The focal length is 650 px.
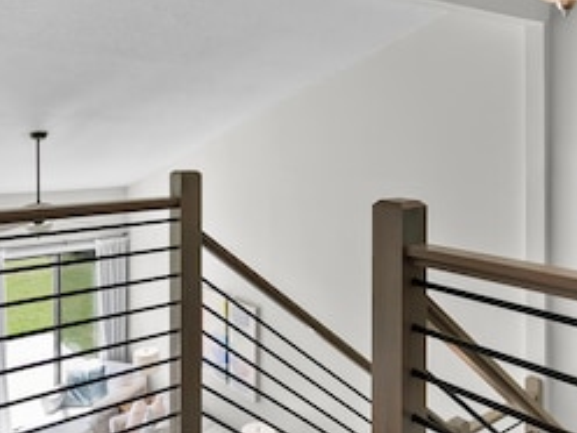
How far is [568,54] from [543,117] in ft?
1.05

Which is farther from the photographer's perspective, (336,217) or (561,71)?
(336,217)

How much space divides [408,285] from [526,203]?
89.4 inches

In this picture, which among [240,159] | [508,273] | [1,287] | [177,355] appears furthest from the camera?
[1,287]

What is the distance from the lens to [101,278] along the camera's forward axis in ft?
24.9

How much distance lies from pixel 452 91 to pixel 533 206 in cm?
79

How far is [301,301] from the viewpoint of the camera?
15.1 feet

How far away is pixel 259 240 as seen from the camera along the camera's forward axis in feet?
16.4

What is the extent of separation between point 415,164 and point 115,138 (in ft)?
7.72

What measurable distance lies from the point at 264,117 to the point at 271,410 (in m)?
2.32

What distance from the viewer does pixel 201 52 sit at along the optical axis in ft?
11.4

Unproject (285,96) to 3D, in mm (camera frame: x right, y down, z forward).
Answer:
(-29, -880, 4605)

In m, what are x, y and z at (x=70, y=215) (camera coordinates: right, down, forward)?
(-0.61, -0.01, 1.82)

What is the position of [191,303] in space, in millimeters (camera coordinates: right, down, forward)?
(-303, 263, 2044)

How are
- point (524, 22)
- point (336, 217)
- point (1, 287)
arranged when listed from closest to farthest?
point (524, 22) → point (336, 217) → point (1, 287)

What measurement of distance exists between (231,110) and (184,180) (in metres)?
2.81

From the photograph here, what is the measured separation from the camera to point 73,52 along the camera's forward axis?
10.2ft

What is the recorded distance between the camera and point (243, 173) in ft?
16.9

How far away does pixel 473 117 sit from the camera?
346 cm

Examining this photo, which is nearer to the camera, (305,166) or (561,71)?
(561,71)

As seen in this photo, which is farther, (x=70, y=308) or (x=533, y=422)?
(x=70, y=308)

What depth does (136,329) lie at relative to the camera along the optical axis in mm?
7543

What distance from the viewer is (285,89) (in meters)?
4.47
